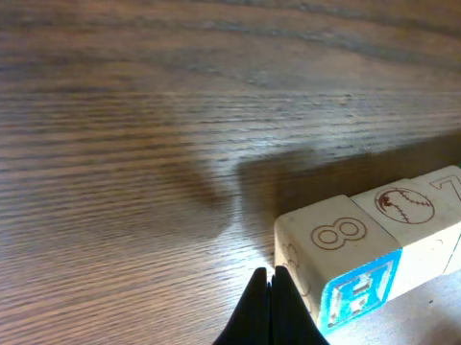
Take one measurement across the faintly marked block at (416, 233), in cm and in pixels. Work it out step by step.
Actual span ≈ 3.9 cm
Edges: (397, 181), (433, 277)
Apparent span = √((433 − 397)² + (277 − 181)²) = 103 px
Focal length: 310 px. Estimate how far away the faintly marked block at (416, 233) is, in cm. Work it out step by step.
Distance = focal length × actual span ÷ apparent span = 310 × 3.9 ÷ 103 = 11.7 cm
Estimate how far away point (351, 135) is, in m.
0.10
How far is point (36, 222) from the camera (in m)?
0.07
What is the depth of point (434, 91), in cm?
11.3
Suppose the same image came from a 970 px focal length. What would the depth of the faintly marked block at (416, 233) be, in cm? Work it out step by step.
Distance = focal length × actual span ÷ apparent span = 970 × 3.9 ÷ 103 = 36.7 cm
